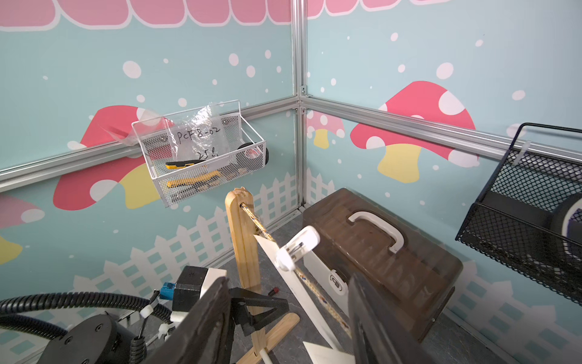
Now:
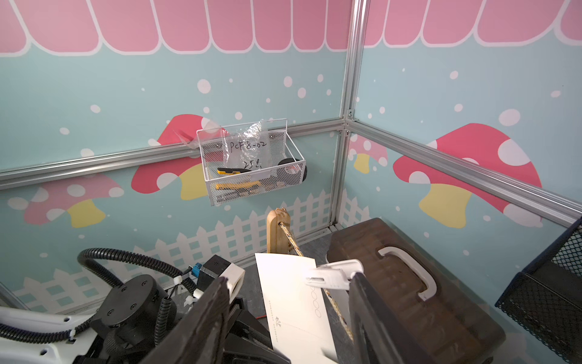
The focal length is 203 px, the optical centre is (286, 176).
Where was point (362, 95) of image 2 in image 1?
[312, 69]
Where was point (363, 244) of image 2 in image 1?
[333, 215]
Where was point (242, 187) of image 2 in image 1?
[200, 180]
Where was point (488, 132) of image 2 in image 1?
[428, 87]
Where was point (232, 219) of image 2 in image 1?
[195, 220]
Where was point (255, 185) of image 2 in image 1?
[214, 176]
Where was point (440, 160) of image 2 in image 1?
[392, 121]
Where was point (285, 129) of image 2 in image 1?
[238, 112]
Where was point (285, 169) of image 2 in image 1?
[244, 153]
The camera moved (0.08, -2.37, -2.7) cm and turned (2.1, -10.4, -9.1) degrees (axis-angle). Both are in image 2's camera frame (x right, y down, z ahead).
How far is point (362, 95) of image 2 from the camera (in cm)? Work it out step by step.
Match in image 1: (312, 69)
Lens distortion: small, but non-square pixels can throw off triangulation
Estimated depth ~ 65.1 cm
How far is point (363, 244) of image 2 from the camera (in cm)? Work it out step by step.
Match in image 1: (333, 215)
Lens distortion: small
With the camera's turn undone = (333, 215) rotated by (-2.1, 10.4, 9.1) degrees = (366, 236)
Shift in y = 236 - 244 = -8 px, too small to triangulate
Estimated depth ~ 51.4 cm
